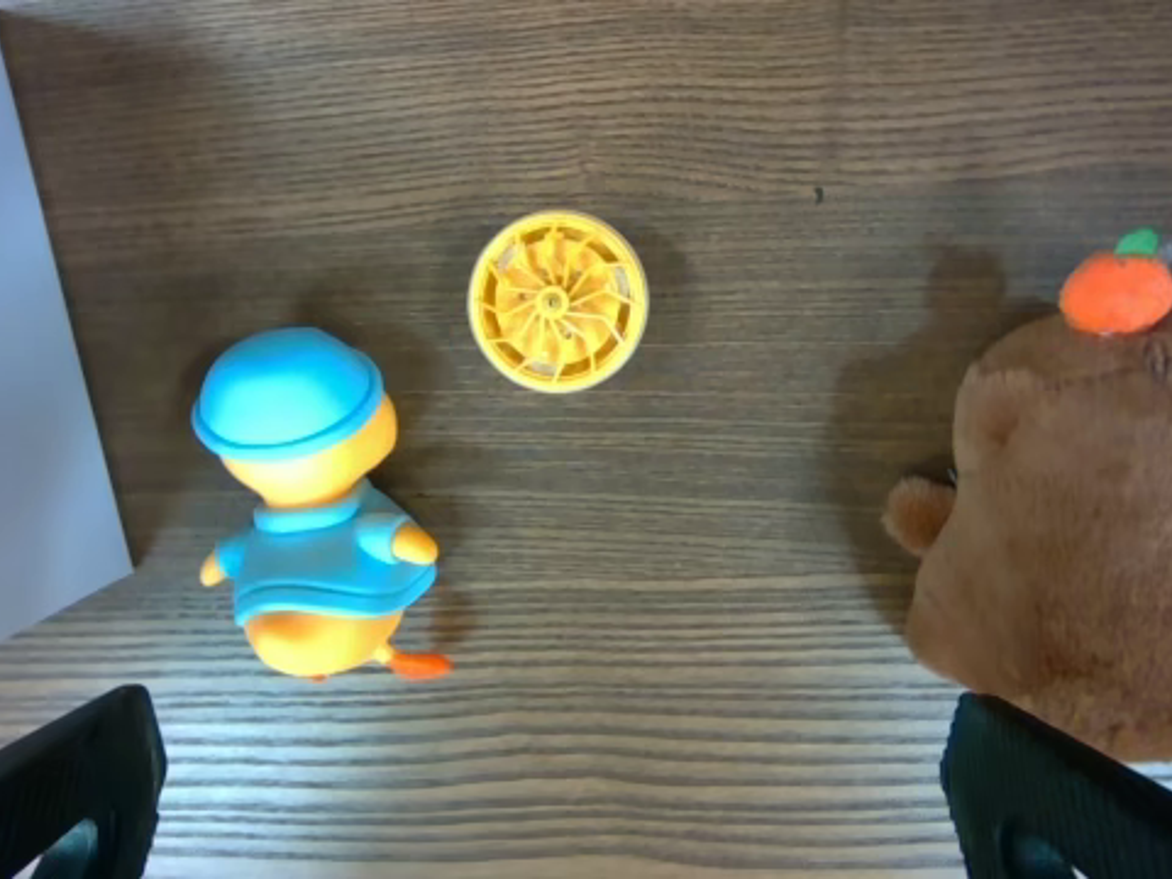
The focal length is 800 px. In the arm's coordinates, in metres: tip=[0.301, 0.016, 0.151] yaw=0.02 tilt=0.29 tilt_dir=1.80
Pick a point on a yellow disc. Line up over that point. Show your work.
Yellow disc: at (557, 284)
Spot straight below the gripper: (592, 469)
Offset right in the picture ≈ -0.010 m
Offset up in the picture ≈ 0.058 m
Picture right, in the arm's axes = (cos(yaw), sin(yaw)) = (cos(0.02), sin(0.02)) = (1.000, 0.020)
Picture up, in the arm's axes = (-sin(yaw), cos(yaw)) = (-0.020, 1.000)
Move = offset right × picture right + offset up × picture up = -0.010 × (1.000, 0.020) + 0.058 × (-0.020, 1.000) = (-0.011, 0.058) m
Target = tip + move = (0.301, 0.016) + (-0.011, 0.058) = (0.290, 0.074) m
Distance to move = √((-0.011)² + 0.058²) = 0.059 m
Lined up to begin with (within 0.02 m)? 0.059 ≥ 0.02, so no
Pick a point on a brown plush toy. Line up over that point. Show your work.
Brown plush toy: at (1134, 596)
Spot straight below the gripper: (592, 469)
Offset right in the picture ≈ 0.121 m
Offset up in the picture ≈ -0.011 m
Picture right, in the arm's axes = (cos(yaw), sin(yaw)) = (cos(0.02), sin(0.02)) = (1.000, 0.020)
Picture up, in the arm's axes = (-sin(yaw), cos(yaw)) = (-0.020, 1.000)
Move = offset right × picture right + offset up × picture up = 0.121 × (1.000, 0.020) + (-0.011) × (-0.020, 1.000) = (0.121, -0.009) m
Target = tip + move = (0.301, 0.016) + (0.121, -0.009) = (0.422, 0.007) m
Distance to move = √(0.121² + (-0.009)²) = 0.121 m
Lined up to begin with (within 0.02 m)? 0.121 ≥ 0.02, so no
